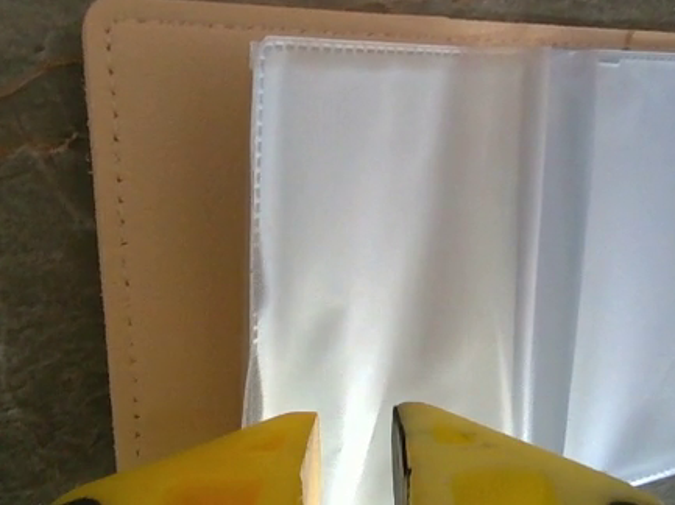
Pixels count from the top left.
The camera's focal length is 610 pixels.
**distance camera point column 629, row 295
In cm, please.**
The depth of point column 629, row 295 is 12.9 cm.

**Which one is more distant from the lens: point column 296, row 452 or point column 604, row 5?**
As for point column 296, row 452 and point column 604, row 5, the farther away is point column 604, row 5.

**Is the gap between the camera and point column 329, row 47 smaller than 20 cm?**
Yes.

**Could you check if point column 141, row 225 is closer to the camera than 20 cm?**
Yes.

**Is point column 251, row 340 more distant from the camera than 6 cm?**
Yes.

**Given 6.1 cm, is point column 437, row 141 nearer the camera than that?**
No.

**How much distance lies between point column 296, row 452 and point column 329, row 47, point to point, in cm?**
A string stretched from point column 296, row 452 to point column 329, row 47 would measure 6.0 cm.

